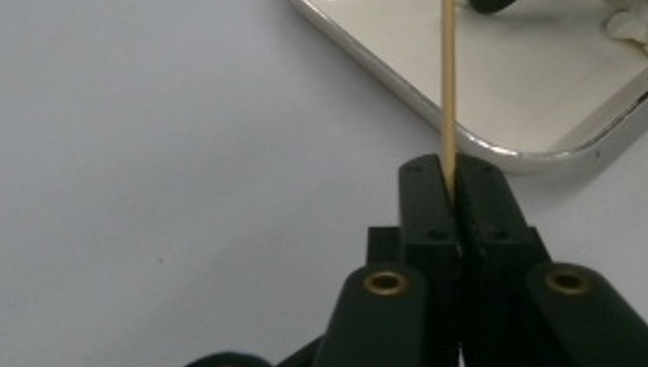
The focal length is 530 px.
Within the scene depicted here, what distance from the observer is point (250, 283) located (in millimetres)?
152

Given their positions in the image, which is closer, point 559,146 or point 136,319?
point 136,319

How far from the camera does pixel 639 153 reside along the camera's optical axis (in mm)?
167

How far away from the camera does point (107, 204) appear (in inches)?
6.70

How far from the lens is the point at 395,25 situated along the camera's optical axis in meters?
0.206

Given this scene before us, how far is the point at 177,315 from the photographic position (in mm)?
149

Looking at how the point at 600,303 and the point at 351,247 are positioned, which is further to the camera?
the point at 351,247

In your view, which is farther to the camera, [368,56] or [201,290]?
[368,56]

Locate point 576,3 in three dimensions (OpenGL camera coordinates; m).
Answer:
(0.106, 0.076, -0.207)

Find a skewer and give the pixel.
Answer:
[448, 25]

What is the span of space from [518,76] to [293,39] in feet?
0.287

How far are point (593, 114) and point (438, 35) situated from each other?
0.066 m

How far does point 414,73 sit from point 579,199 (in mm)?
74

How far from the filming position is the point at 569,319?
0.060m

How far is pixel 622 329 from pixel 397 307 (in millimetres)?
27

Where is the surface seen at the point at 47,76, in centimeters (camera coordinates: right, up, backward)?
(-9.9, 3.9, -20.2)

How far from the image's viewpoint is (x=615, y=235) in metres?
0.152

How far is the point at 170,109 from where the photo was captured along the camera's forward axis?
0.190 meters
